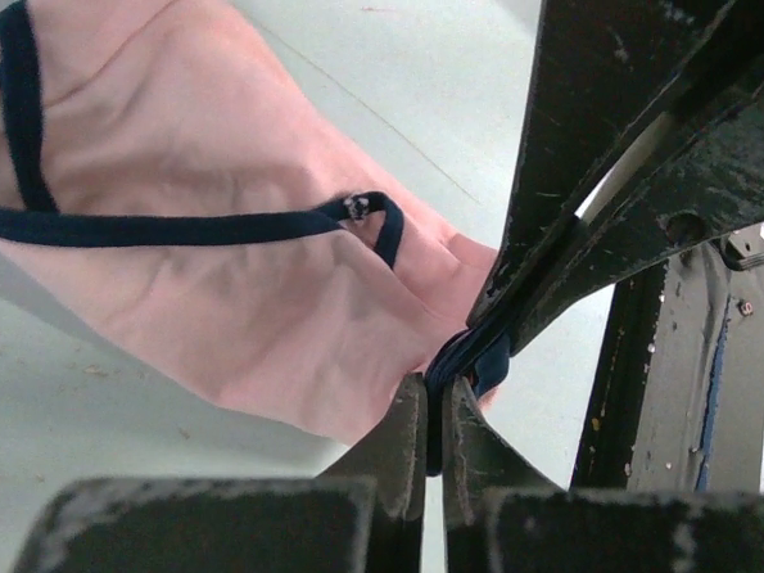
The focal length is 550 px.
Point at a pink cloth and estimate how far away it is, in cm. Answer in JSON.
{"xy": [285, 326], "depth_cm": 16.7}
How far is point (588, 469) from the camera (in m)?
0.28
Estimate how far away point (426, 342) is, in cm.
18.4
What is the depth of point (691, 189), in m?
0.09
